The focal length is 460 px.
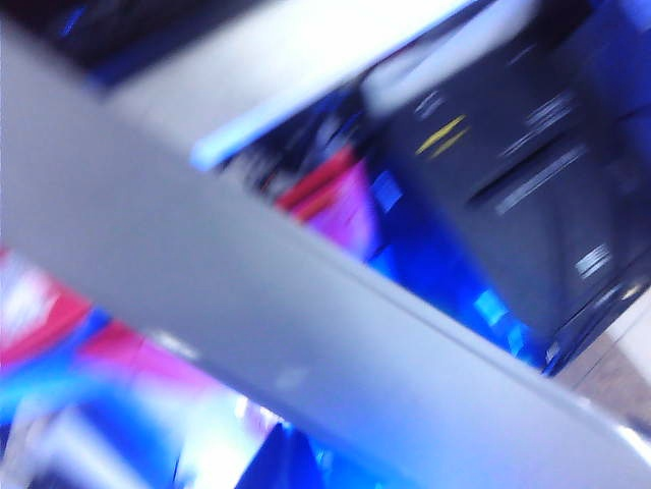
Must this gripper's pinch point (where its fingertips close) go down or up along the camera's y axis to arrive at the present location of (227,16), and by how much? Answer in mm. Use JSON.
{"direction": "up", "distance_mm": 215}

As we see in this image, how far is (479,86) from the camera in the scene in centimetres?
71.5

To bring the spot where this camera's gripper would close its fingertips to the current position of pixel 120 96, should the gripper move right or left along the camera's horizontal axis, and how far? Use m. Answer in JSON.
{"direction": "left", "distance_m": 0.154}

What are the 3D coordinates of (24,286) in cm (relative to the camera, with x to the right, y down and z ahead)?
(-31.4, 4.2, 47.0)

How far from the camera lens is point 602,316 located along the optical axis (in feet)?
2.257

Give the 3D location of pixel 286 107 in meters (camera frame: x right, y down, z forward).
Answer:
(-0.042, -0.120, 0.401)

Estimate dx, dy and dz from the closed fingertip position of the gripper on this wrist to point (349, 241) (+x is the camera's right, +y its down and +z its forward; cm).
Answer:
(3.3, -4.4, 61.4)

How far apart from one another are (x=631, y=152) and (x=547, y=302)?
29.4 cm

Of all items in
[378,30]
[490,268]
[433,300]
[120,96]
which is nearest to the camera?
[120,96]

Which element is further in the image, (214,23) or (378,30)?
(378,30)

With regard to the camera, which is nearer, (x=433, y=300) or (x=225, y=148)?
(x=225, y=148)

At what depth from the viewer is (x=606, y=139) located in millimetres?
745

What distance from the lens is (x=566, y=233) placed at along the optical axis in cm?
69.8

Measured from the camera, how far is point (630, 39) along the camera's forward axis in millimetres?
656

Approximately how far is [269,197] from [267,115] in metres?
0.411

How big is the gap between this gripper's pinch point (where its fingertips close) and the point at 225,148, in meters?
0.333

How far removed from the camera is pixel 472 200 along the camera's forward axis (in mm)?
678

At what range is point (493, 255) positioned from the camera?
0.670 meters

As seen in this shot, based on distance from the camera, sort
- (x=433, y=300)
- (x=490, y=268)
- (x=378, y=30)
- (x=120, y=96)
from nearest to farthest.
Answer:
(x=120, y=96)
(x=378, y=30)
(x=490, y=268)
(x=433, y=300)

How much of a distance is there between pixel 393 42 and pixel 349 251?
0.355 m

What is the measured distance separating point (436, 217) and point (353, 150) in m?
0.227

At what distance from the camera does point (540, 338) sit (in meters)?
0.659

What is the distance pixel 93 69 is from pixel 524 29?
0.685 m

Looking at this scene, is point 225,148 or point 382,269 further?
point 382,269

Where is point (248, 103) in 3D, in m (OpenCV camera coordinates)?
(-0.070, -0.117, 0.381)

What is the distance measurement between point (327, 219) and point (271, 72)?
265 mm

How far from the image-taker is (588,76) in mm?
740
